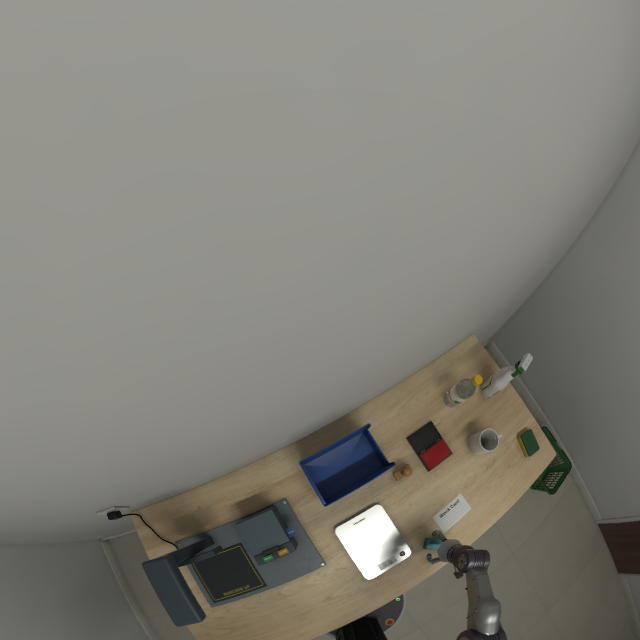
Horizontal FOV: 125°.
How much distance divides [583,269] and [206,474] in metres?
1.897

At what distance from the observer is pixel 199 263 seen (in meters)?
0.176

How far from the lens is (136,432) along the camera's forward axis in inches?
12.11

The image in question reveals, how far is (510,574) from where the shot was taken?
1162 millimetres

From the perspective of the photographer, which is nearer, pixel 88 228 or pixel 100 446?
pixel 88 228

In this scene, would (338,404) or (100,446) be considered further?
(338,404)

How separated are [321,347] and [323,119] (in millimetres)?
290

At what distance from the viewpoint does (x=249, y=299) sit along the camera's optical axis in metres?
0.232

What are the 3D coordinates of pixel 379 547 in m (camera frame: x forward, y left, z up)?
(0.700, -0.182, -0.696)

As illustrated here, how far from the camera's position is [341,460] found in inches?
33.99

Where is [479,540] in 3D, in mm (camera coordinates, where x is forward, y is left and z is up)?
(1339, -1042, -1440)

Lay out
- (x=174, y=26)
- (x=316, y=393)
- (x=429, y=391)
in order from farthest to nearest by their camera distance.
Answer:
(x=429, y=391)
(x=316, y=393)
(x=174, y=26)

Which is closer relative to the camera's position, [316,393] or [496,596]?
[316,393]

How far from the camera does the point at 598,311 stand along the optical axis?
1.085 metres

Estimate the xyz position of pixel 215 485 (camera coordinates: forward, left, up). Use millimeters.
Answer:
(808, 338, -536)

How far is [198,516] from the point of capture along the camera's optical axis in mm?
747

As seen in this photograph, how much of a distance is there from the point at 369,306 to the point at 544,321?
1755 mm

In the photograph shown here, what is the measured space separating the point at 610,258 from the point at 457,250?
54.23 inches

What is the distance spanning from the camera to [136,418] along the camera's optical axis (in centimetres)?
28.2

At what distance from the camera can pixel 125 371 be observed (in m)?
0.213

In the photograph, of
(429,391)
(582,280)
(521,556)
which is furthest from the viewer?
(521,556)

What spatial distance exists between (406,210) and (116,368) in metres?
0.286

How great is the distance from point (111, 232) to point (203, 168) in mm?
60
